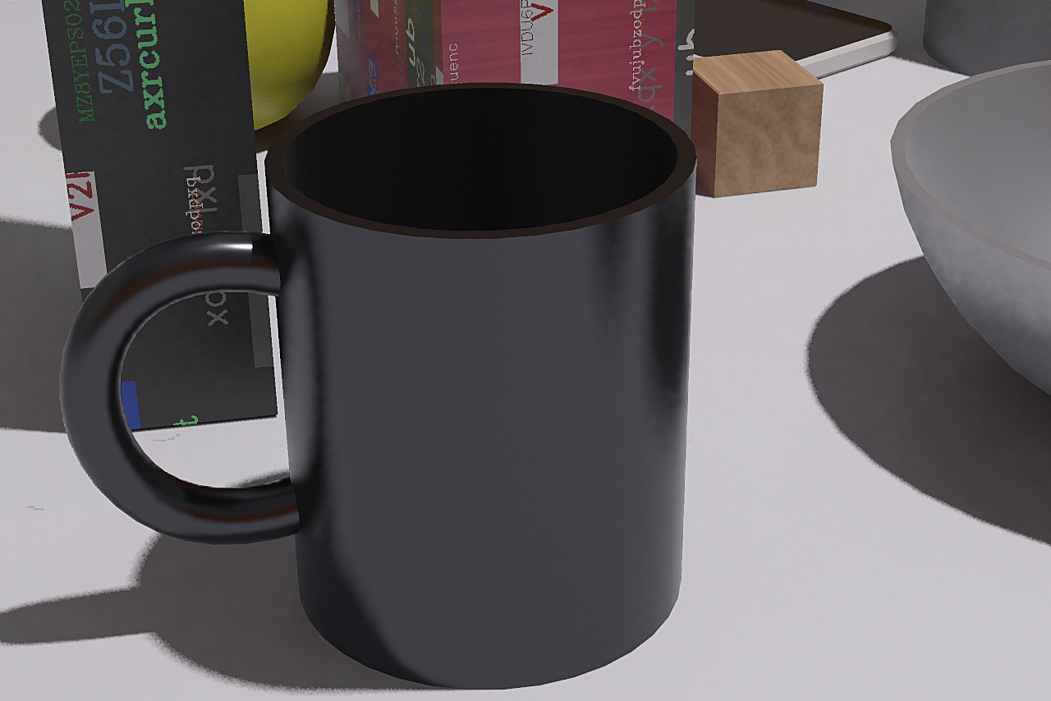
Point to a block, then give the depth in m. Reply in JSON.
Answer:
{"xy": [754, 123], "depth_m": 0.486}

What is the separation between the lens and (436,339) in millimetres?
273

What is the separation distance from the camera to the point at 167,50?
34.6 centimetres

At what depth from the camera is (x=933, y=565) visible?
1.096ft

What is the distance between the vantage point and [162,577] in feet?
1.093

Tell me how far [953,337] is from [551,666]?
15.9 cm

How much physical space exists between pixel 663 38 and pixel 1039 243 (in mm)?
105

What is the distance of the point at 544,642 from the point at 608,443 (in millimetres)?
37

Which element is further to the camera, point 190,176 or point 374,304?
point 190,176

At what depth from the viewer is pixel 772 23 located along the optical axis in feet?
1.993

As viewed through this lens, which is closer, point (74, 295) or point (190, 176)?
point (190, 176)

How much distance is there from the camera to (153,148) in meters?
0.354

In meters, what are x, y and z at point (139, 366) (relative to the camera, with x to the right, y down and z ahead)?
(-0.080, 0.003, 0.374)

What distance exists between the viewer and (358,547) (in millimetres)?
297

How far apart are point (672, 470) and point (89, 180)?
5.21 inches

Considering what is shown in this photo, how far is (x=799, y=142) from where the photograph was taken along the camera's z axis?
1.614 feet

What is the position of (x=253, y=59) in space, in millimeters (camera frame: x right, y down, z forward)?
(-76, -81, 503)

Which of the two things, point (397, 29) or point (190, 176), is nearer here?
point (190, 176)
